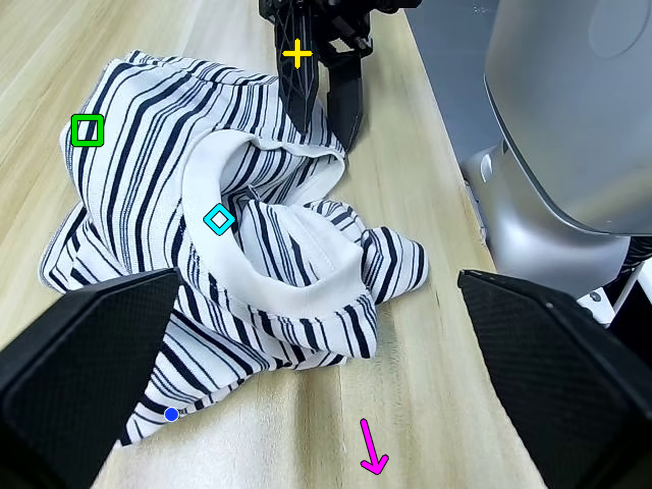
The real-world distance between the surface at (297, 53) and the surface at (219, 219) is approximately 13.5cm.
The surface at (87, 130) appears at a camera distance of 16.0cm.
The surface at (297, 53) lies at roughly 20.1cm from the camera.
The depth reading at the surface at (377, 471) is 13.9cm.
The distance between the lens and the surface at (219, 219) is 14.0cm.
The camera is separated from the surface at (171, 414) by 13.7cm.
